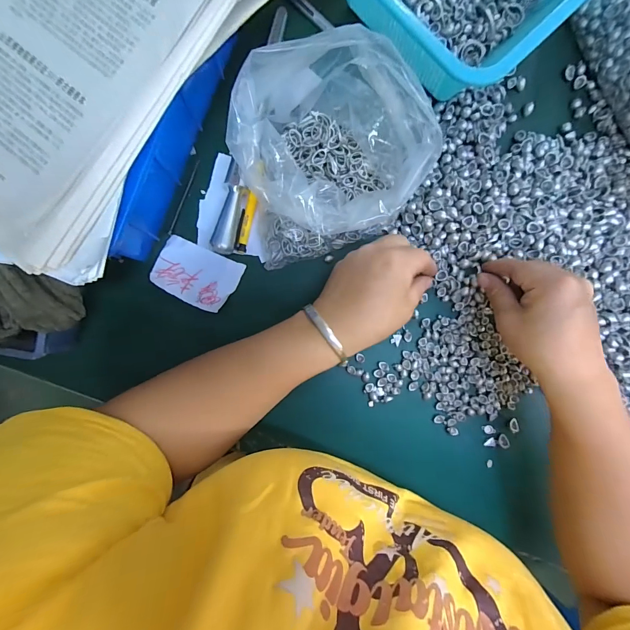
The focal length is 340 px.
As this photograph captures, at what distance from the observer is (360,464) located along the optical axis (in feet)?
1.131

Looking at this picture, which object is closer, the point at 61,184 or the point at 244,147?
the point at 61,184

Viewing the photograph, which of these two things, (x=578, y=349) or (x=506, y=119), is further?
(x=506, y=119)

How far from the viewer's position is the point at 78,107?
0.214 m

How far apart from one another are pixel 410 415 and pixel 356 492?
0.125 metres

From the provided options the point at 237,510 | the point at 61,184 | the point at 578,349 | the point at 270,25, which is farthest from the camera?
the point at 270,25

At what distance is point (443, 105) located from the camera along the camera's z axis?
33.8 cm

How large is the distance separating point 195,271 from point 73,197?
11.8 cm

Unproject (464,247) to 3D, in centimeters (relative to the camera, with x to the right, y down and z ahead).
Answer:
(14.7, -6.7, 33.3)

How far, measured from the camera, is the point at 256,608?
0.137 meters

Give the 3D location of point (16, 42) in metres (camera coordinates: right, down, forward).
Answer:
(-0.190, -0.173, 0.216)

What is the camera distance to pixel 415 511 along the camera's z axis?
0.817 feet

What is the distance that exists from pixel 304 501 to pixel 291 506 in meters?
0.010

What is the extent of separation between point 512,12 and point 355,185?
0.247 meters

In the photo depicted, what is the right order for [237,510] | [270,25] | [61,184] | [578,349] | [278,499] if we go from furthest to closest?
[270,25]
[578,349]
[61,184]
[278,499]
[237,510]

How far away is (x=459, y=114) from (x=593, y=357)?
254mm

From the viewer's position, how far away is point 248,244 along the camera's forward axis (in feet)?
1.063

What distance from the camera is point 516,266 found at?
288 mm

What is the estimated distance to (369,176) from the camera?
0.313 metres

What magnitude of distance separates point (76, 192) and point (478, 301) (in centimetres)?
34.2

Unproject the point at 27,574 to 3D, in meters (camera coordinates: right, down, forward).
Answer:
(-0.104, 0.094, 0.123)

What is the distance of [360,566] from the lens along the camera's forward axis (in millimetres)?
192

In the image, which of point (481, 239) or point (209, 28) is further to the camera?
point (481, 239)
